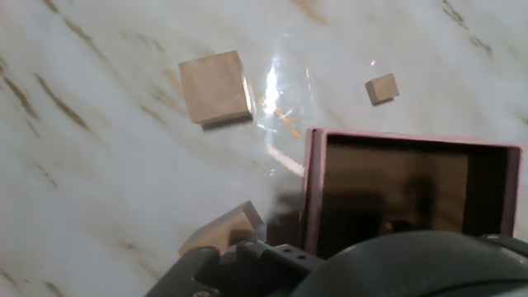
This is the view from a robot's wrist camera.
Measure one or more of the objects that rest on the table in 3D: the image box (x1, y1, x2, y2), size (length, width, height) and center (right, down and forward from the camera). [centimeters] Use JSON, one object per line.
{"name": "wooden block", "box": [365, 73, 399, 106], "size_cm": [2.3, 2.1, 2.1], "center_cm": [10.3, -5.1, 32.9]}

